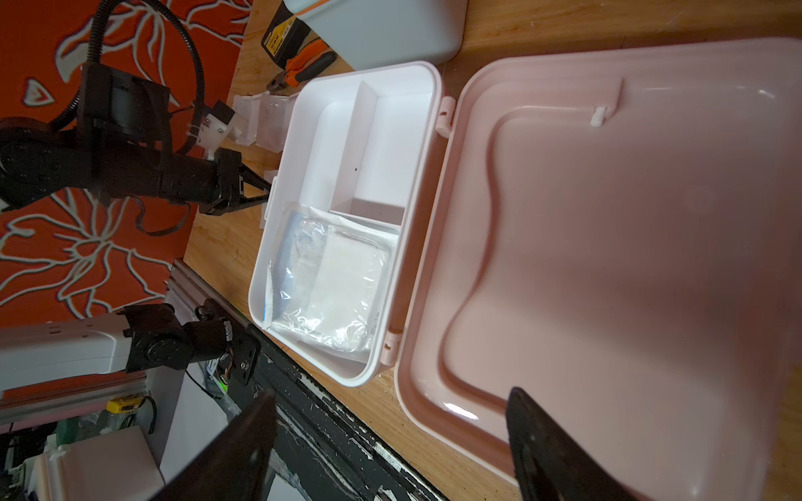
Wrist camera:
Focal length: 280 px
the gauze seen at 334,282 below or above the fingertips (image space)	Above.
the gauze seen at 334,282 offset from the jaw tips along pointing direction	13.3 centimetres.
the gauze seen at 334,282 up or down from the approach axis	Down.
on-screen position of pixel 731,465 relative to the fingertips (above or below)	Below.
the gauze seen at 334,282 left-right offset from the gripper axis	Left 5.0 centimetres.
